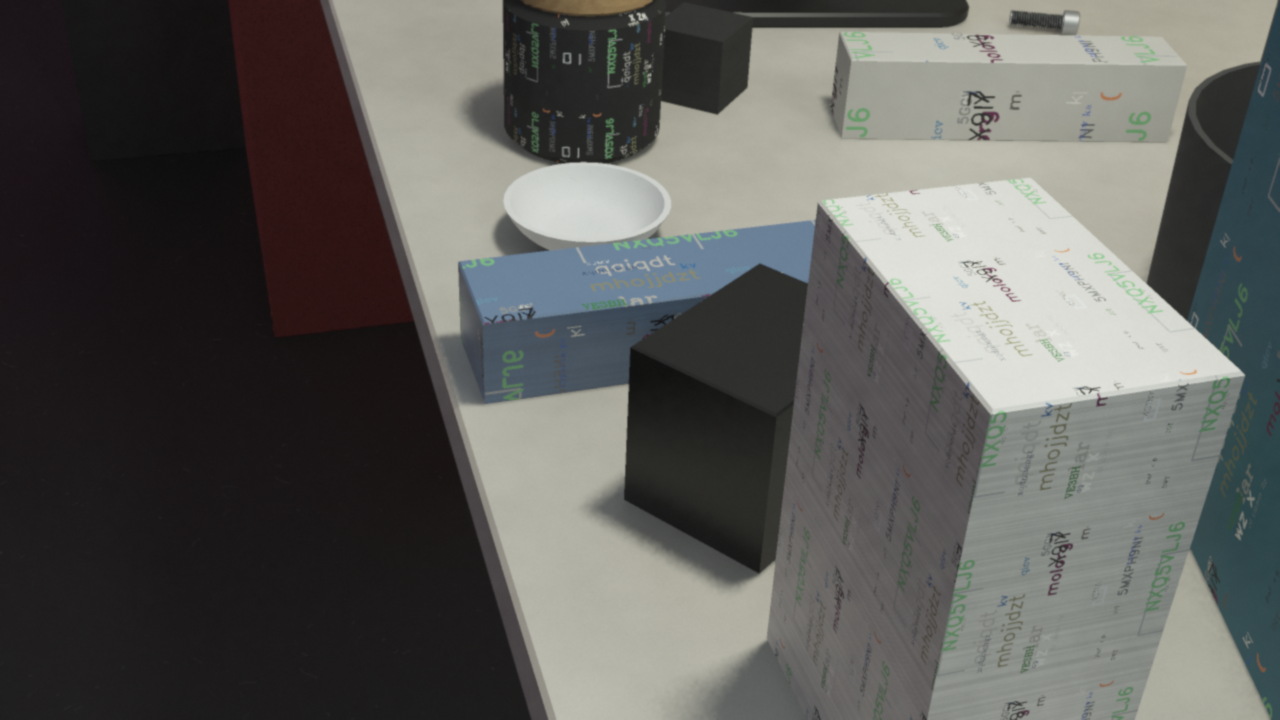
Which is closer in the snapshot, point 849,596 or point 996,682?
point 996,682

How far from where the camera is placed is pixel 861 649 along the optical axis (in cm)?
41.4

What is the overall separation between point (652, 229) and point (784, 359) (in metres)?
0.188

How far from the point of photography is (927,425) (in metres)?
0.355

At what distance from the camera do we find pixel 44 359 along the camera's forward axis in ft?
7.171

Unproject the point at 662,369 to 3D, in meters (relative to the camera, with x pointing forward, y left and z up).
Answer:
(0.506, -0.008, -0.003)

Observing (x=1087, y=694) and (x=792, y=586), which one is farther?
(x=792, y=586)

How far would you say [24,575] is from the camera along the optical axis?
180.8 cm

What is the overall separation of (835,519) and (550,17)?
388 millimetres

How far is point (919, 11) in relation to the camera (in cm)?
94.7

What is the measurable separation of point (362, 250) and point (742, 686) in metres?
1.809

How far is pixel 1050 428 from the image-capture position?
1.089ft

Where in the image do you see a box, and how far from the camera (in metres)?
(718,415), 0.498 metres

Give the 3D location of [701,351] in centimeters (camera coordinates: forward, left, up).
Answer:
(51.0, -2.1, 0.3)

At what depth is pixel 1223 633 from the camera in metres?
0.504

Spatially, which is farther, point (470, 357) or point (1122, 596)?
point (470, 357)

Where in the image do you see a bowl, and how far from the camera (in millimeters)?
(586, 205), 727 millimeters

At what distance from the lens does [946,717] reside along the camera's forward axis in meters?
0.379

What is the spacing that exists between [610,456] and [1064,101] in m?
0.377
